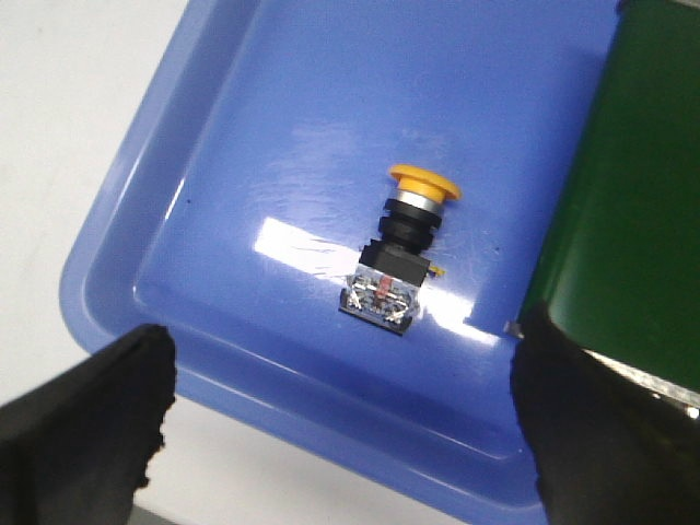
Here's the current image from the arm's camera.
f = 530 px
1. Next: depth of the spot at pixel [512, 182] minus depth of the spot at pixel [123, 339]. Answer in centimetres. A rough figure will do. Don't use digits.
Eighteen centimetres
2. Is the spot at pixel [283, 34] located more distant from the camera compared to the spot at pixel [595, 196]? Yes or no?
Yes
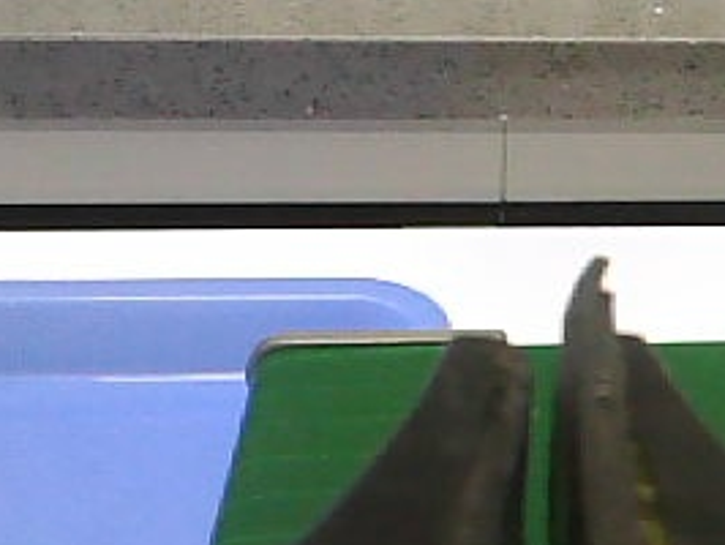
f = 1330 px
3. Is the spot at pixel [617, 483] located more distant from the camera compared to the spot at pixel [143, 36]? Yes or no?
No
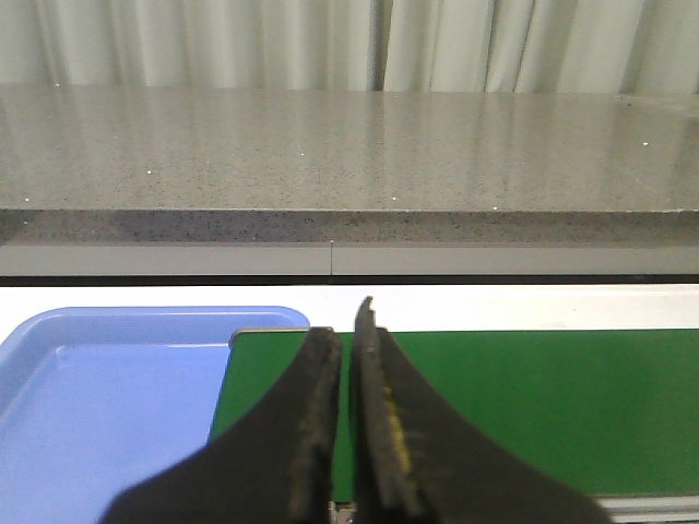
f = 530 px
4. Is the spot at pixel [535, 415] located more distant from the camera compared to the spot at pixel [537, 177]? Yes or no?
No
